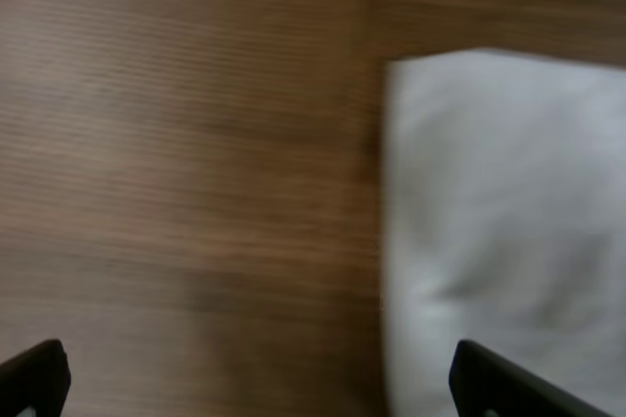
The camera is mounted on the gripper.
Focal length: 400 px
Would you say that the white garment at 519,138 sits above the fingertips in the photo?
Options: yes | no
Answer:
yes
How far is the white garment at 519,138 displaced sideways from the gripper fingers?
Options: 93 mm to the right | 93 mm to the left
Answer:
93 mm to the right
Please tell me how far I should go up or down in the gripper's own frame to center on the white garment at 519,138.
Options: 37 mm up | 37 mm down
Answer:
37 mm up
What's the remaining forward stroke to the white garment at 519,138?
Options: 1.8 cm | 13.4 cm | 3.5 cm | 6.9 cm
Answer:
6.9 cm
